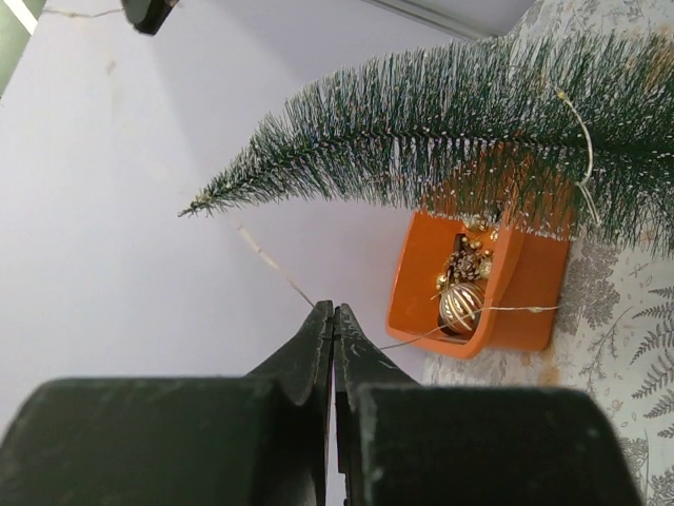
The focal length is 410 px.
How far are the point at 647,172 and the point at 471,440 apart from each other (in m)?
0.244

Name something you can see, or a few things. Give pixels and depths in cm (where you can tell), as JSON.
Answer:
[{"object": "thin wire light string", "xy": [269, 258]}, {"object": "tray", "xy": [421, 274], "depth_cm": 79.6}, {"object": "striped gold ball", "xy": [461, 305], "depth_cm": 59.2}]

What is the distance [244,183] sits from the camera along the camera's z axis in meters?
0.246

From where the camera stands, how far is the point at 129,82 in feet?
2.617

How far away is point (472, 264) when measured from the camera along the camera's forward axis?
655 millimetres

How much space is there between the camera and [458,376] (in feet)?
2.198

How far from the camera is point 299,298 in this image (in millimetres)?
794

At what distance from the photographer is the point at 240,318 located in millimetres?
766

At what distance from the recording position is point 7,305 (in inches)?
27.40

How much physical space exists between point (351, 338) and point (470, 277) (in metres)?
0.594

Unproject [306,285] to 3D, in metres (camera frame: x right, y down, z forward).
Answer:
(-0.061, 0.055, 0.801)

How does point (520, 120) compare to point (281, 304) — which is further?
point (281, 304)

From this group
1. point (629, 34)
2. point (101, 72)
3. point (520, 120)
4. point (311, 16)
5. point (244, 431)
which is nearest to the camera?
point (244, 431)

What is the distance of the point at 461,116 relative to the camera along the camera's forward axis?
229 mm

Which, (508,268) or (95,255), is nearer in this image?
(508,268)

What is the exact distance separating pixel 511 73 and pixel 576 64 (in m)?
0.033

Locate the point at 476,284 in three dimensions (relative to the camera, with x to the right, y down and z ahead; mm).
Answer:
(222, 44, 661)

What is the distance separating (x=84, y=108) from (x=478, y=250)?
77.9 cm
